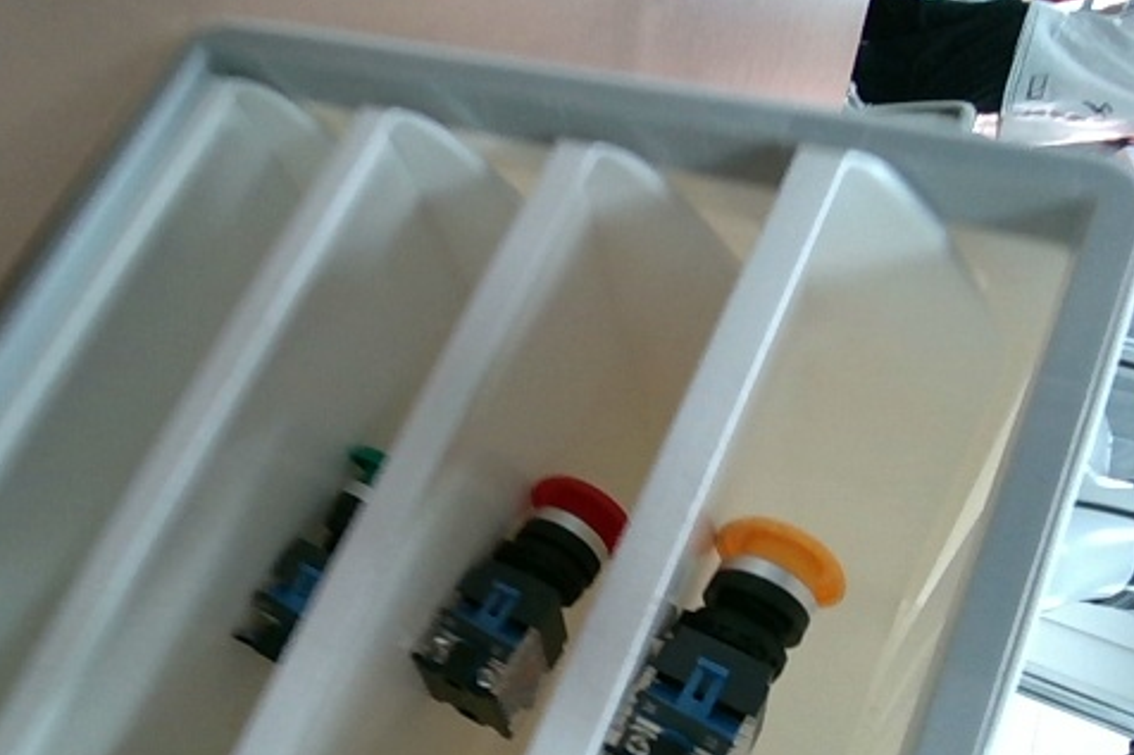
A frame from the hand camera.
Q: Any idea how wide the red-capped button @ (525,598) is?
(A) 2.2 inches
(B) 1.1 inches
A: B
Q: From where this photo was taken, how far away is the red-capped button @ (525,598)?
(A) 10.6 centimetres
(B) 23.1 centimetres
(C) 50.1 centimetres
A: B
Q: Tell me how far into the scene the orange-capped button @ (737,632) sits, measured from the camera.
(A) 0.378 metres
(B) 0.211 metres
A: B
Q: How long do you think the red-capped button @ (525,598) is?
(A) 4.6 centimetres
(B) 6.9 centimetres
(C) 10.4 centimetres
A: B
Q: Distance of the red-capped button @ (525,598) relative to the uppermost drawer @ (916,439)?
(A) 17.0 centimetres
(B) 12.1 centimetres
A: B
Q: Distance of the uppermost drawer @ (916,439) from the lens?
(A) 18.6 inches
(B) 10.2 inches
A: B
